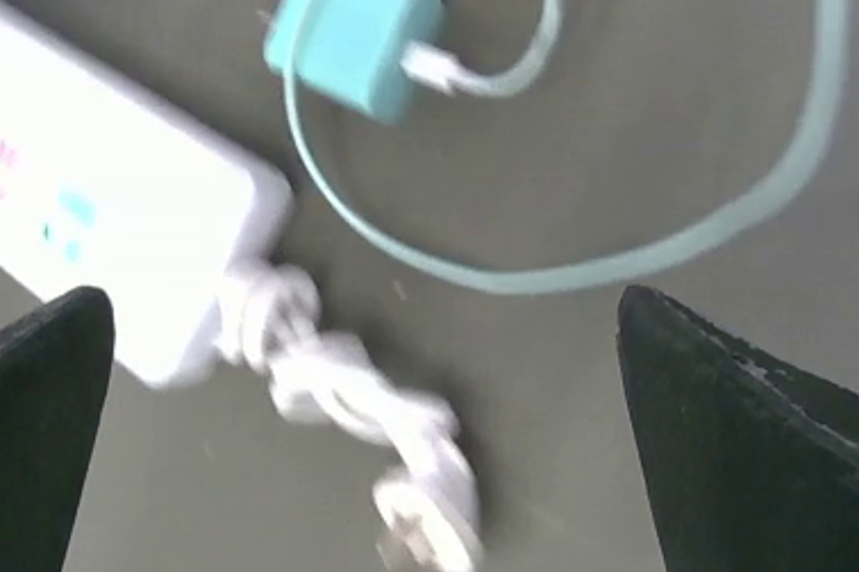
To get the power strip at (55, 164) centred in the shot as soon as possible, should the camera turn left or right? left
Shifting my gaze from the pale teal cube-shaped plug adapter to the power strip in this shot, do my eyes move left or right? left
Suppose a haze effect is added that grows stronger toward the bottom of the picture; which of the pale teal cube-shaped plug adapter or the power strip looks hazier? the power strip
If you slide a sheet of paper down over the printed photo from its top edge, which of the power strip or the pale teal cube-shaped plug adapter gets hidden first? the pale teal cube-shaped plug adapter
